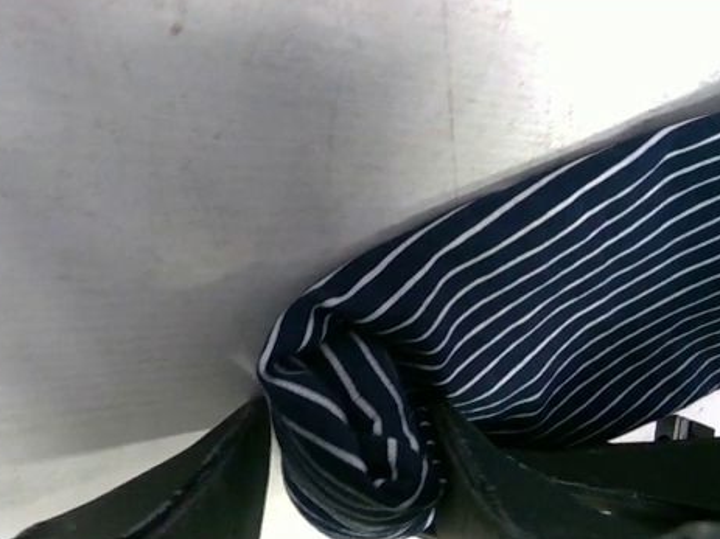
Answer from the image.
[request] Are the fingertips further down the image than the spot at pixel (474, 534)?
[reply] Nope.
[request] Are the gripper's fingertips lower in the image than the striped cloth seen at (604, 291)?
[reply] Yep.
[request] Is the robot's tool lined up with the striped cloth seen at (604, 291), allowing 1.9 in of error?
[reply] Nope.
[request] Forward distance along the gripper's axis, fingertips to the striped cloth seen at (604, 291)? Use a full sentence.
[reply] The approach-axis offset between the TCP and the striped cloth seen at (604, 291) is 1.3 in.
